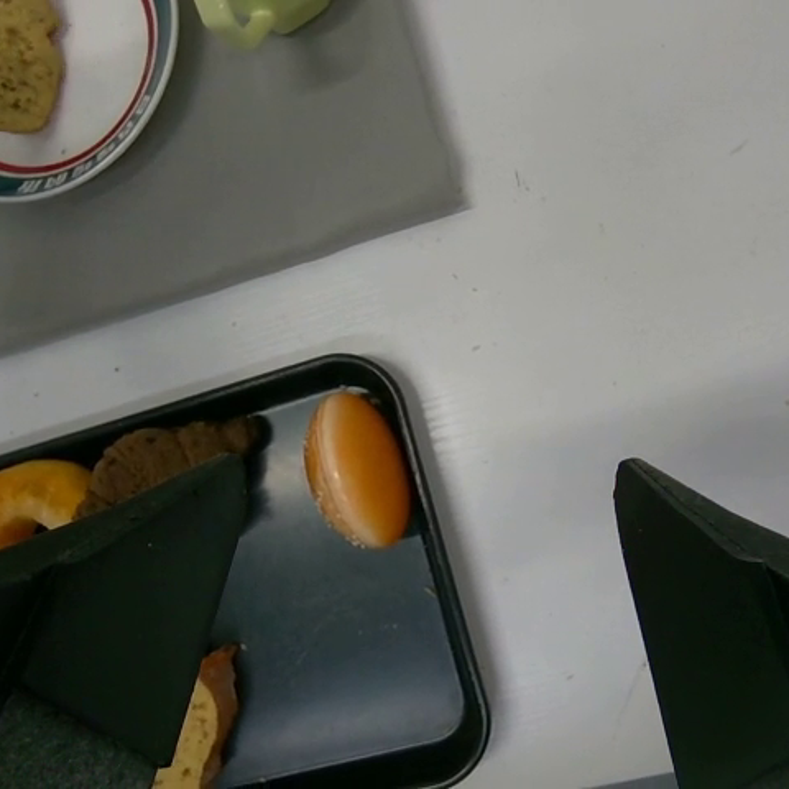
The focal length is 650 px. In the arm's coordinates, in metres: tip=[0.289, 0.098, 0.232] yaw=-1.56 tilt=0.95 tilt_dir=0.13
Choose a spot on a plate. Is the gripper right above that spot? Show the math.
Plate: pixel (117, 45)
Spot straight below the gripper: (510, 452)
Error right in the image ≈ -0.240 m
Error up in the image ≈ 0.250 m
Image right, in the arm's axes = (cos(yaw), sin(yaw)) = (cos(-1.56), sin(-1.56)) = (0.011, -1.000)
Image up, in the arm's axes = (-sin(yaw), cos(yaw)) = (1.000, 0.011)
Move = error right × image right + error up × image up = -0.240 × (0.011, -1.000) + 0.250 × (1.000, 0.011) = (0.247, 0.243) m
New position = tip + move = (0.289, 0.098) + (0.247, 0.243) = (0.536, 0.341) m
Distance to move = √(0.247² + 0.243²) = 0.346 m
Lined up (within 0.02 m)? 0.346 ≥ 0.02, so no
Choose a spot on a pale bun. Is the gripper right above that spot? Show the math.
Pale bun: pixel (355, 461)
Spot straight below the gripper: (510, 452)
Error right in the image ≈ -0.073 m
Error up in the image ≈ -0.004 m
Image right, in the arm's axes = (cos(yaw), sin(yaw)) = (cos(-1.56), sin(-1.56)) = (0.011, -1.000)
Image up, in the arm's axes = (-sin(yaw), cos(yaw)) = (1.000, 0.011)
Move = error right × image right + error up × image up = -0.073 × (0.011, -1.000) + (-0.004) × (1.000, 0.011) = (-0.005, 0.073) m
New position = tip + move = (0.289, 0.098) + (-0.005, 0.073) = (0.284, 0.171) m
Distance to move = √((-0.005)² + 0.073²) = 0.073 m
Lined up (within 0.02 m)? 0.073 ≥ 0.02, so no
